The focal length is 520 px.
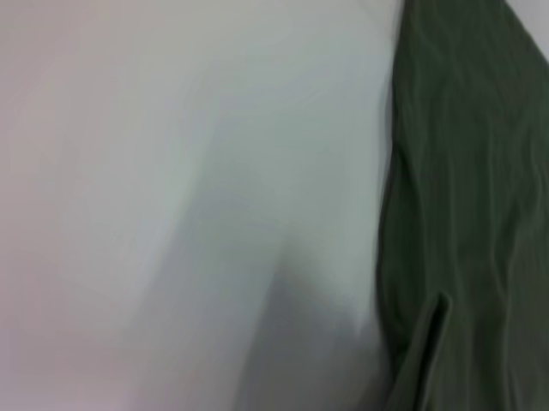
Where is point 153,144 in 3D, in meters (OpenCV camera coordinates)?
(-0.047, -0.026, 0.211)

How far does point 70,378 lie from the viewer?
168 millimetres

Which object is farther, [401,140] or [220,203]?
[401,140]

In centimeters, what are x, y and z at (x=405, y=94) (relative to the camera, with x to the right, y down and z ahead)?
(9.2, -7.7, 35.6)

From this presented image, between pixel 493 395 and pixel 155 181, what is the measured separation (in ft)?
0.824

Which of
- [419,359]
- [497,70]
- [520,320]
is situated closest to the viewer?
[419,359]

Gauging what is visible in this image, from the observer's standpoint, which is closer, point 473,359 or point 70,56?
point 70,56

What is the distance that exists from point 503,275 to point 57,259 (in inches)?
12.10

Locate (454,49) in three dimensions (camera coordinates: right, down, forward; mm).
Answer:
(148, -127, 420)

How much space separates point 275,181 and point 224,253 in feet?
0.164

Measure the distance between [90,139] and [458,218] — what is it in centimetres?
25.2

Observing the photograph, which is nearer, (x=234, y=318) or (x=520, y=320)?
(x=234, y=318)

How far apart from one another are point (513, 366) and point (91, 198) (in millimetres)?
300

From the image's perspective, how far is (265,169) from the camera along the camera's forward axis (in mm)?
249

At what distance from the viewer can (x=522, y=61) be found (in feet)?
1.705

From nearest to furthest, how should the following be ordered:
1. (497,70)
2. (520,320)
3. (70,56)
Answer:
(70,56) → (520,320) → (497,70)

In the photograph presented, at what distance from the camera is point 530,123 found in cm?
49.4

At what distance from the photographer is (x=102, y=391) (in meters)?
0.173

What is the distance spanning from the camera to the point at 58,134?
0.185 metres

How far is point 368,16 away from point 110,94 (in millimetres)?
218

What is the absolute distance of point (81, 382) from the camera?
170 millimetres

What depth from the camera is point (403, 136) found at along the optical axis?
338mm

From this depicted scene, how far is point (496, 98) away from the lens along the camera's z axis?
451 millimetres
